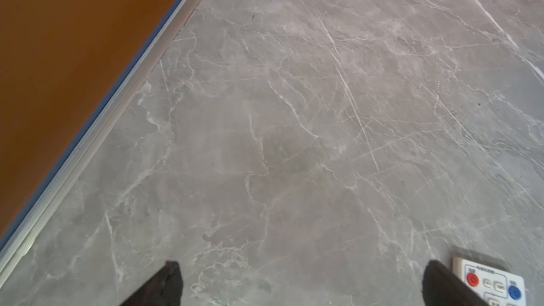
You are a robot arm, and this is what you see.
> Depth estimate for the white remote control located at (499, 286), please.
7.5 inches
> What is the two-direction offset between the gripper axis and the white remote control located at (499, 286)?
right: 6.0 inches and down: 3.8 inches
